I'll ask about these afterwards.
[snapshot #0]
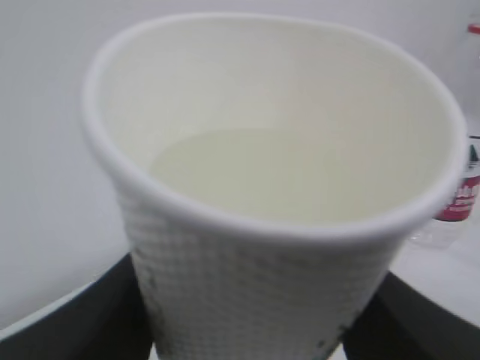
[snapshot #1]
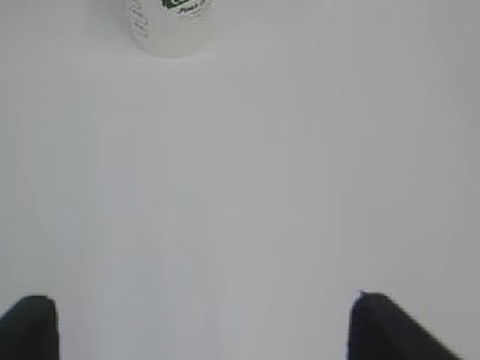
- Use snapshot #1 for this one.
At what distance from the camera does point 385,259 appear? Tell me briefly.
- 414 mm.
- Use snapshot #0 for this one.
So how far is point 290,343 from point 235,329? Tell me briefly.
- 13 mm or so.
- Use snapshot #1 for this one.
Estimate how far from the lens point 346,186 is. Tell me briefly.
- 447 mm from the camera.
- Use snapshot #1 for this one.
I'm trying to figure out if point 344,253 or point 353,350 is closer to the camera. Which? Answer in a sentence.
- It's point 353,350.
